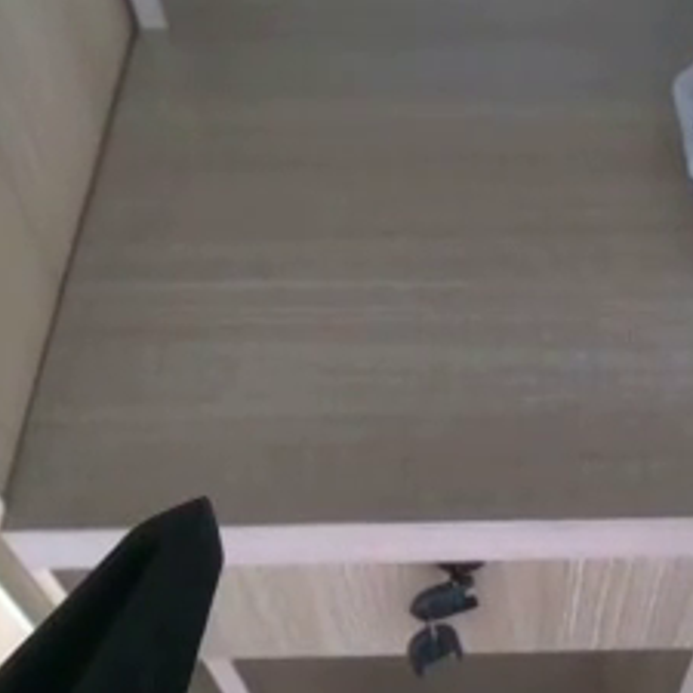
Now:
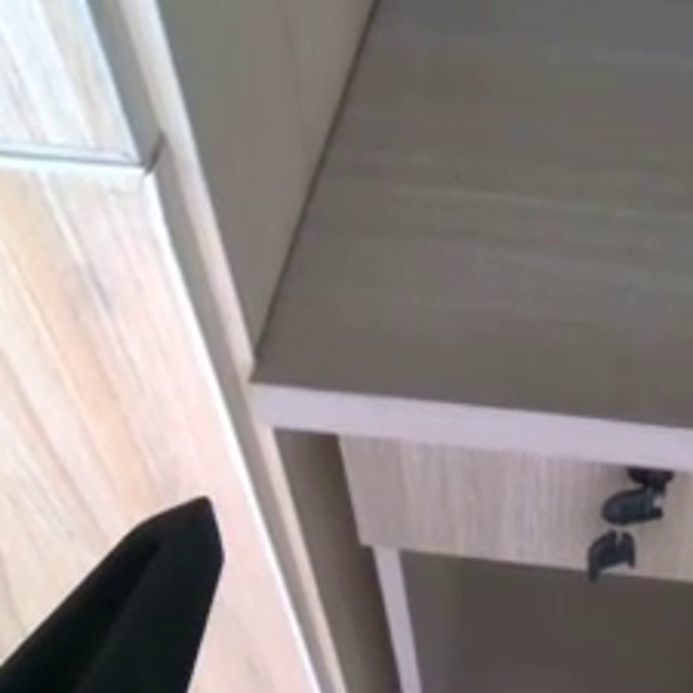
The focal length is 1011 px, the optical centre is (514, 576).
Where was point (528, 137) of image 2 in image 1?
[294, 211]
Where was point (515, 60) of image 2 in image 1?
[277, 126]
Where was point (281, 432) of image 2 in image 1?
[60, 572]
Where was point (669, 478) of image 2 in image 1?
[478, 568]
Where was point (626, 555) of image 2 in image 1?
[450, 646]
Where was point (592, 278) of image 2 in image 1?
[370, 363]
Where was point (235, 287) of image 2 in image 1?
out of view
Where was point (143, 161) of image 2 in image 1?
out of view
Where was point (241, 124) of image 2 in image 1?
out of view
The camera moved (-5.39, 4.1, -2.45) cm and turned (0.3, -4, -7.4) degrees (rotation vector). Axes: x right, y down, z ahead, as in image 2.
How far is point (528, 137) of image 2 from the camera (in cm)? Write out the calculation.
Match in image 1: (294, 211)
Lens distortion: small
Without the rotation = (294, 211) rotated by (-0.3, 4, 7.4) degrees = (415, 200)
Parallax in x = 415 − 528 = -113 px
Pixels from centre = 415 − 514 = -99 px
Depth = (focal length × move right − pixels from centre × move ahead) / parallax = (1011 × (-5.39) − (-99) × (-2.45)) / (-113) = (-5449.29 − 242.55) / (-113) = -5691.84 / (-113) = 50.4 cm
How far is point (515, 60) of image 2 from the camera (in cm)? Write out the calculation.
Match in image 1: (277, 126)
Lens distortion: too large to triangulate
Depth ≈ 53.2 cm
